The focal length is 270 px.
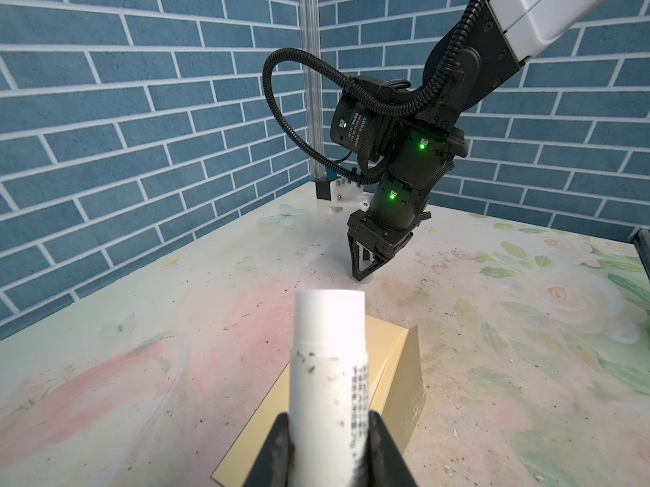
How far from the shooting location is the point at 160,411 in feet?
0.874

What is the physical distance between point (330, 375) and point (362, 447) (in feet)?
0.072

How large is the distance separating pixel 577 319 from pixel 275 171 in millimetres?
660

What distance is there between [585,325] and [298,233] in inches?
18.00

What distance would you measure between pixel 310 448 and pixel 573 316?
42.6 cm

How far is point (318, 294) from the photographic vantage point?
81 mm

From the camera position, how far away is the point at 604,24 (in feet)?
1.492

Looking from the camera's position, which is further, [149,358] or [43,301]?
[43,301]

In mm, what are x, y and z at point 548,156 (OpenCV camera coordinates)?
(441, -157, 550)

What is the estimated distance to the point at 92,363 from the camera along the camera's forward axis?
321mm

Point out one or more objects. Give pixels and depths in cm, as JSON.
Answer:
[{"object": "white tube", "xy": [328, 359], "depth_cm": 7.5}]

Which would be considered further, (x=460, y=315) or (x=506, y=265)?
(x=506, y=265)

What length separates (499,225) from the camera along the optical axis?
1.817 feet

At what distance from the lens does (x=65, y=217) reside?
411 millimetres

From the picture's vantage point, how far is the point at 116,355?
330 millimetres

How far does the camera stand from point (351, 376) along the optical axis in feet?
0.247

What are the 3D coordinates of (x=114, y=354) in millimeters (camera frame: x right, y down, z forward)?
(-261, 129, 330)

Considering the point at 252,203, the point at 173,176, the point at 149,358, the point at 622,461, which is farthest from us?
the point at 252,203
